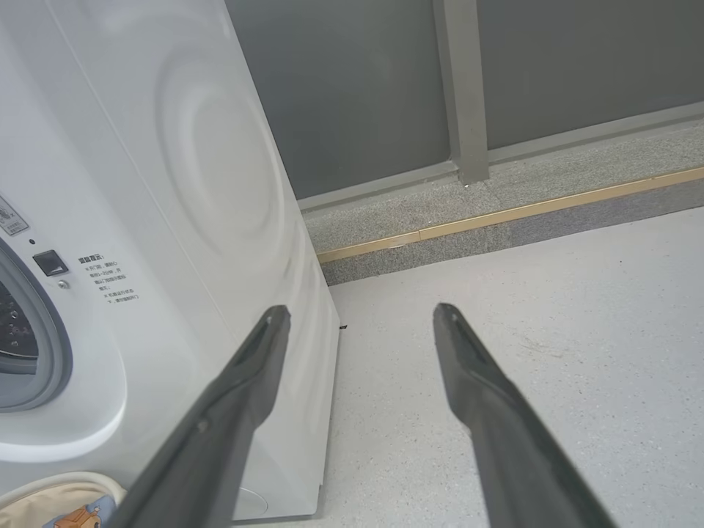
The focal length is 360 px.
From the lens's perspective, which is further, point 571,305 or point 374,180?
point 374,180

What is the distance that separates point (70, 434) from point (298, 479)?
0.979ft

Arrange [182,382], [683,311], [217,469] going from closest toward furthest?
[217,469], [182,382], [683,311]

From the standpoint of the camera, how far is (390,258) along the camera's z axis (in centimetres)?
101.9

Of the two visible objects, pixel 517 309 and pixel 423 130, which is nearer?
pixel 517 309

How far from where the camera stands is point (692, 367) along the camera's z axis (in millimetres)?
557

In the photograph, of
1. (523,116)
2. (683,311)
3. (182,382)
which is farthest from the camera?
(523,116)

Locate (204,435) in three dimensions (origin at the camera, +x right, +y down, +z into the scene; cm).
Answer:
(-2.9, 3.3, 7.0)

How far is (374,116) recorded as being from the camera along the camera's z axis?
107.2 cm

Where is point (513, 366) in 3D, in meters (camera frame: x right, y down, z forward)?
(0.303, 0.192, 0.664)

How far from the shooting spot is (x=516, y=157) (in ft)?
3.666

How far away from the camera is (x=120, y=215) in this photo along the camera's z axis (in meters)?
0.282

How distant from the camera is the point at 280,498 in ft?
1.563

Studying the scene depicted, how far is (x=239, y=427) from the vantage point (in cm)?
7.7

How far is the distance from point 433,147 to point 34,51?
102.7 cm

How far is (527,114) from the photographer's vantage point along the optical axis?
107.5 centimetres

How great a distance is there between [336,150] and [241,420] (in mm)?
1124

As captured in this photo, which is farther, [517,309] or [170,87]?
[517,309]

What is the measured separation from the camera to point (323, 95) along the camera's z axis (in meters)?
1.045

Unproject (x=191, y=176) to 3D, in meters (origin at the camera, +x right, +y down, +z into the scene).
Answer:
(-0.169, -0.092, 0.380)

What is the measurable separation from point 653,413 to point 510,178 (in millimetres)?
734

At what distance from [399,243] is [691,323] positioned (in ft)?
2.107
